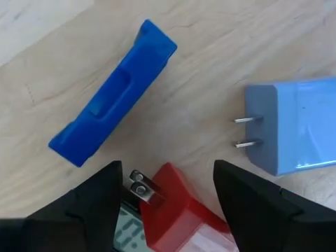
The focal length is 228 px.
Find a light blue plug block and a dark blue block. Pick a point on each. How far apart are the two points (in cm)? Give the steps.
Light blue plug block: pixel (312, 126), depth ≈ 10.5 cm
Dark blue block: pixel (113, 92), depth ≈ 8.8 cm
Difference across the image ≈ 9.2 cm
Depth difference = 10.5 - 8.8 = 1.7 cm
Straight-line distance = √(difference across the image² + depth difference²) = √(9.2² + 1.7²) = 9.4 cm
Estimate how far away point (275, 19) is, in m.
0.12
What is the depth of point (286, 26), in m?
0.12
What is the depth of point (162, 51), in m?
0.09
